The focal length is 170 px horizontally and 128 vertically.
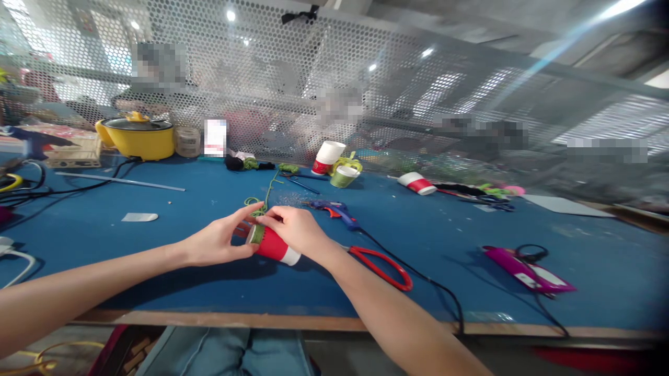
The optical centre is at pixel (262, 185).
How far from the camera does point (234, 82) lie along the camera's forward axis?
2.476 meters

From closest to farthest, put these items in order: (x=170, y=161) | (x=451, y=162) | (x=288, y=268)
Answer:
1. (x=288, y=268)
2. (x=170, y=161)
3. (x=451, y=162)

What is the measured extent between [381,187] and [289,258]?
0.548 m

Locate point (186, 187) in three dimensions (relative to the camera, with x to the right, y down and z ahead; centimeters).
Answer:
(-19.6, 0.6, 42.9)

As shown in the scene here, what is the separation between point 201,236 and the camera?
0.217 m

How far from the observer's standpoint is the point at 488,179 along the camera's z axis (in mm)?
796

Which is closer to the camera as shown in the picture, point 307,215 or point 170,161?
point 307,215

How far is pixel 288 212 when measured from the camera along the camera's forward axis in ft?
0.807

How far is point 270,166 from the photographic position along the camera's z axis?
602mm

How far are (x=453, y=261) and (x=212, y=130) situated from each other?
761mm

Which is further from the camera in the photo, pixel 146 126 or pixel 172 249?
pixel 146 126

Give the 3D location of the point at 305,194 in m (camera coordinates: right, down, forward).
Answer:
(0.125, 0.036, 0.479)

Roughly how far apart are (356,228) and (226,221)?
0.306 metres

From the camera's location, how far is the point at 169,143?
0.522 meters

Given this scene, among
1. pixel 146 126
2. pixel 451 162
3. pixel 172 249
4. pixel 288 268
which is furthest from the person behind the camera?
pixel 451 162

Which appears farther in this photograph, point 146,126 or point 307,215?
point 146,126

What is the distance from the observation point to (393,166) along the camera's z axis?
793 mm

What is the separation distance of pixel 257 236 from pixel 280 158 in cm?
50.3

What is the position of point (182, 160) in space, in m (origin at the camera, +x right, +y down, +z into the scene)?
(-0.273, -0.113, 0.566)

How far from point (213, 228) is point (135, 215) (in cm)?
19.9

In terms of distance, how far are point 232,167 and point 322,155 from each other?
0.310 metres

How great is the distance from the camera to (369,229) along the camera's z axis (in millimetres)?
389

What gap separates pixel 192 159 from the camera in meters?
0.583
